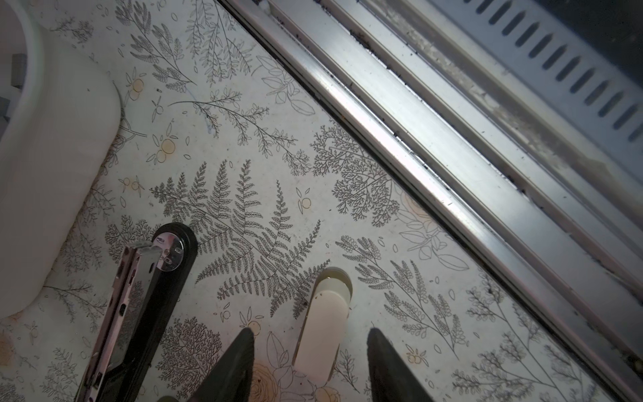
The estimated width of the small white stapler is 0.9 in.
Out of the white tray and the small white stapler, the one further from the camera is the white tray.
